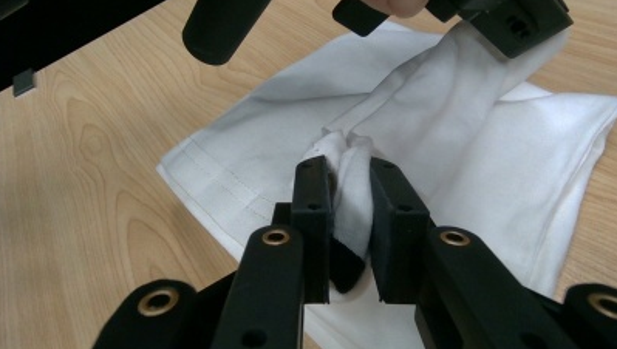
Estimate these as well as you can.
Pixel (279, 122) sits 0.21 meters from the camera.
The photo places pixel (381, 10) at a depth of 0.09 meters.
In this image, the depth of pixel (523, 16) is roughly 0.12 meters.
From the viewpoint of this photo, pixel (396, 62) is 0.22 meters away.
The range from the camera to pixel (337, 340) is 0.14 meters.
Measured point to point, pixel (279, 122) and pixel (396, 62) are 0.09 meters apart.
